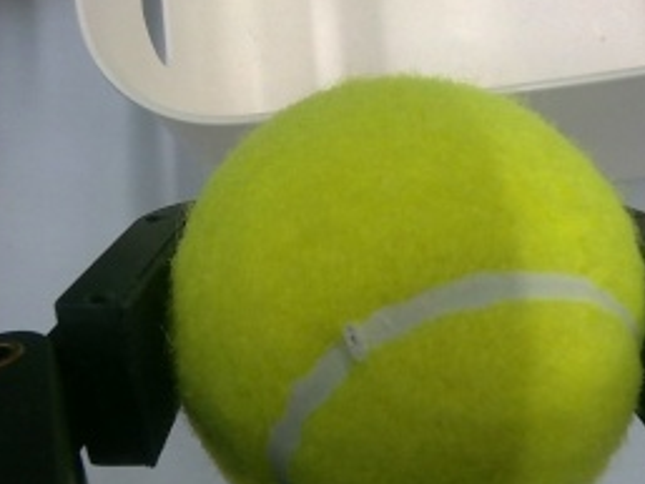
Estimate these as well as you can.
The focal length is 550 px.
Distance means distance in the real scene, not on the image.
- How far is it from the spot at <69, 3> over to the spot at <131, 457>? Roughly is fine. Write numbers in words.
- three hundred four millimetres
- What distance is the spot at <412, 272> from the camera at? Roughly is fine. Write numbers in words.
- sixty-one millimetres
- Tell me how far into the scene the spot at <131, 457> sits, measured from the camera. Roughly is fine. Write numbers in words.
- seventy-nine millimetres
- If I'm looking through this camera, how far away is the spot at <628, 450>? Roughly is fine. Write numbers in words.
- two hundred thirty-eight millimetres
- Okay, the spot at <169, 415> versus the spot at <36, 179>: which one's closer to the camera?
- the spot at <169, 415>
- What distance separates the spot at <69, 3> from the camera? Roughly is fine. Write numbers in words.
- three hundred ten millimetres
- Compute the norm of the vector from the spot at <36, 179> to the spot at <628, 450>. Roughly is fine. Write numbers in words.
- three hundred seventeen millimetres
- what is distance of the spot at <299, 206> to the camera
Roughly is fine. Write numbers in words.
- sixty-seven millimetres
